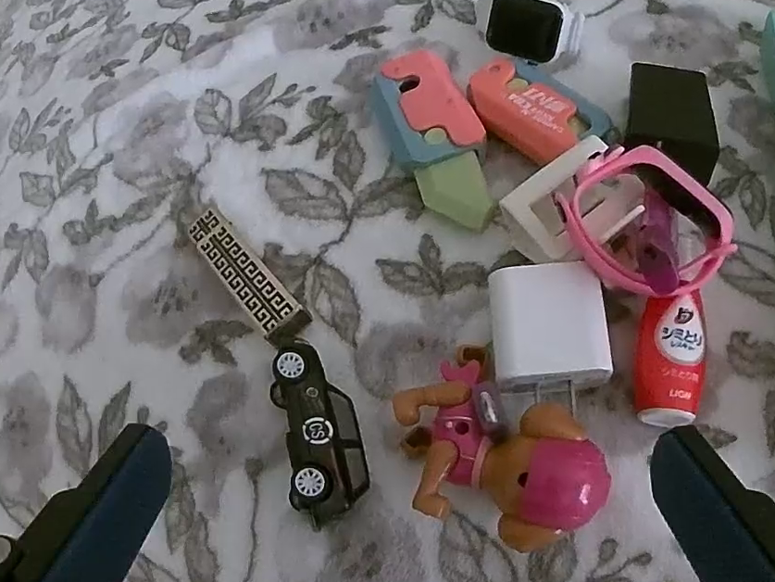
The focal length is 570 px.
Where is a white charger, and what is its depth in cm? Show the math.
Position in the image: (547, 328)
Opposite edges: (491, 338), (607, 330)
Apparent size = √((607 - 491)² + (338 - 330)²) = 116 px
Real size ≈ 4.2 cm
Depth = focal length × real size / apparent size = 570 × 4.2 / 116 = 20.6 cm
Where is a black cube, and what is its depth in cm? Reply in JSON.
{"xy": [675, 118], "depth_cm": 22.1}
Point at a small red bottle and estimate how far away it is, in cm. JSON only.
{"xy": [670, 363], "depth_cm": 18.5}
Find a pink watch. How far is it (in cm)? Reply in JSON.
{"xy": [652, 224], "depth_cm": 18.6}
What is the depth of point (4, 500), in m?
0.23
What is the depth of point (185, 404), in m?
0.24
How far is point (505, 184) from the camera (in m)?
0.26
